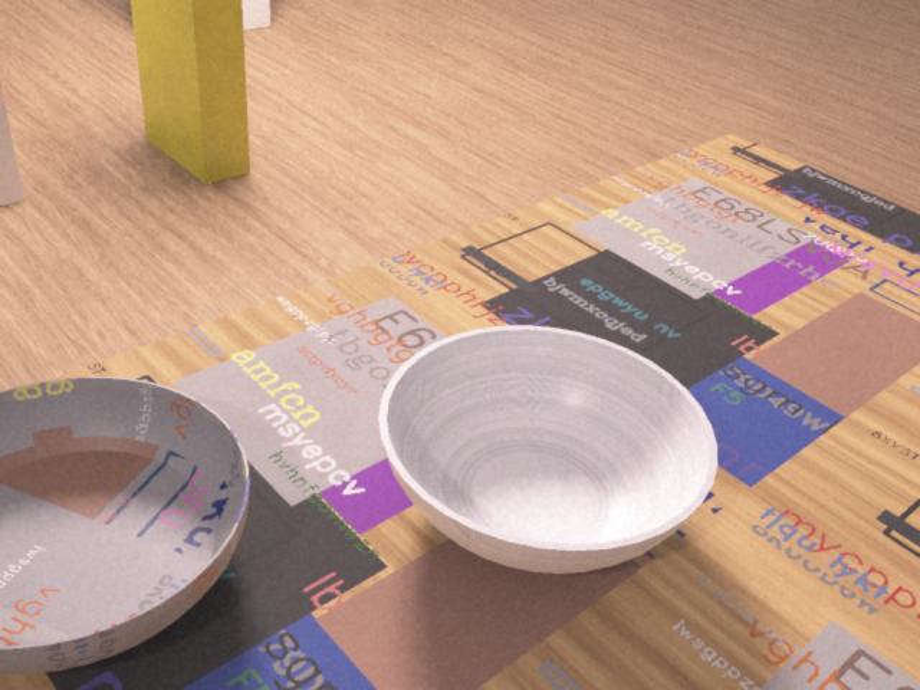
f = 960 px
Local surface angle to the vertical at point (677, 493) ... 32°
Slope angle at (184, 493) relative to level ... 0°
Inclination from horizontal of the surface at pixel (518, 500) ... 0°
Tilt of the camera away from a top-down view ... 54°
